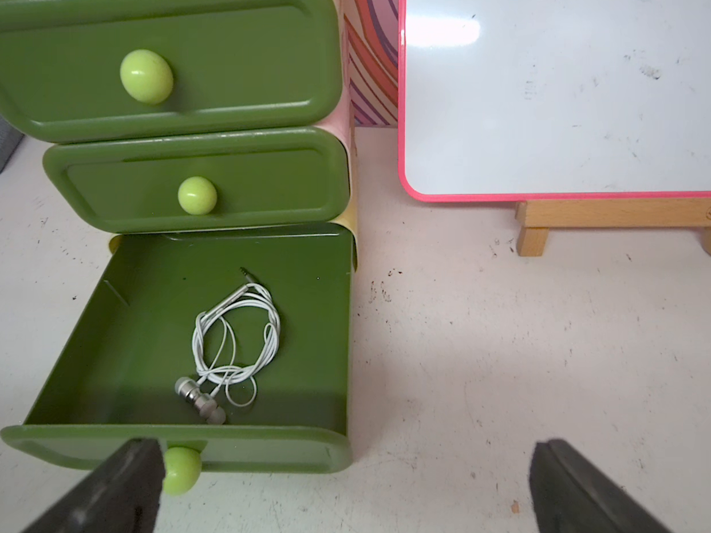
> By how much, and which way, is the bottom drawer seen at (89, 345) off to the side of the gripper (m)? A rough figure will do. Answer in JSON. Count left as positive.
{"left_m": 0.20}
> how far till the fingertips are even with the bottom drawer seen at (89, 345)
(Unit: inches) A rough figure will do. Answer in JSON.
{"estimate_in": 6}
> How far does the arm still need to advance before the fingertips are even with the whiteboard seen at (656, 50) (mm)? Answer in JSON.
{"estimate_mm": 251}
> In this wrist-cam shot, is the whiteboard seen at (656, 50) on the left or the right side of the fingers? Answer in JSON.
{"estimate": "right"}
